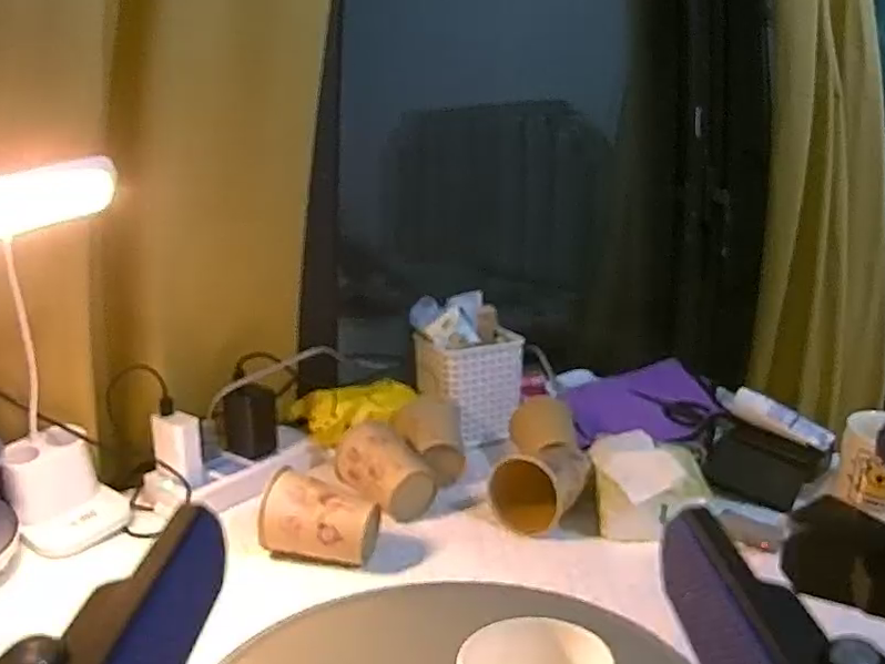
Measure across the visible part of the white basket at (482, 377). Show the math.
Real size ≈ 11.1 cm
Edges: (421, 391), (520, 386)
Size in pixels = √((520 - 421)² + (391 - 386)²) = 99 px
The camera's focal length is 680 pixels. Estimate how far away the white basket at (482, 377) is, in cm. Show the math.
Depth = focal length × real size / size in pixels = 680 × 11.1 / 99 = 76.2 cm
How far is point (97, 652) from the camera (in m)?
0.074
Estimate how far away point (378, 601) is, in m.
0.465
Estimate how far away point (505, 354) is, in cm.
74.2
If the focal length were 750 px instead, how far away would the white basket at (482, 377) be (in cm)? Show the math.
Depth = focal length × real size / size in pixels = 750 × 11.1 / 99 = 84.1 cm
